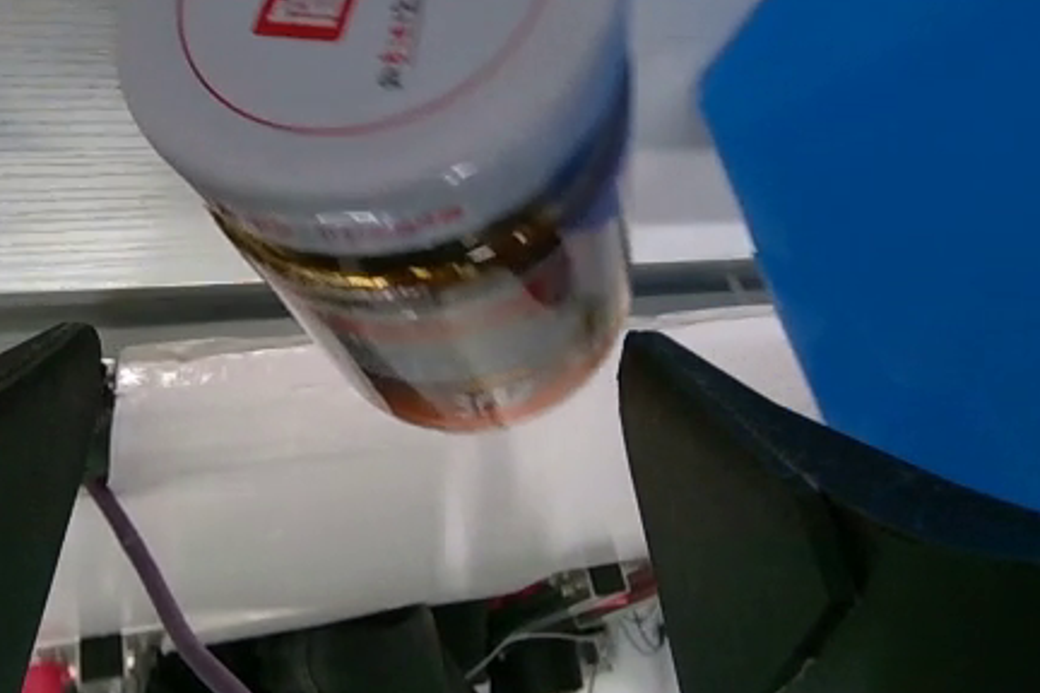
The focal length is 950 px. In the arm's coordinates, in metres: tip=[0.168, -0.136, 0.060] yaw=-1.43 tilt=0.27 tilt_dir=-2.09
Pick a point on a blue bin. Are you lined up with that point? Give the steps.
Blue bin: pixel (940, 107)
Spot straight below the gripper: (300, 90)
Gap right in the picture ≈ 0.090 m
Gap up in the picture ≈ 0.028 m
Picture right, in the arm's axes = (cos(yaw), sin(yaw)) = (cos(-1.43), sin(-1.43)) = (0.140, -0.990)
Picture up, in the arm's axes = (-sin(yaw), cos(yaw)) = (0.990, 0.140)
Move = gap right × picture right + gap up × picture up = 0.090 × (0.140, -0.990) + 0.028 × (0.990, 0.140) = (0.040, -0.085) m
Goal = tip + move = (0.168, -0.136) + (0.040, -0.085) = (0.208, -0.221) m
Length of the move = √(0.040² + (-0.085)²) = 0.094 m
Lined up (within 0.02 m)? 0.094 ≥ 0.02, so no
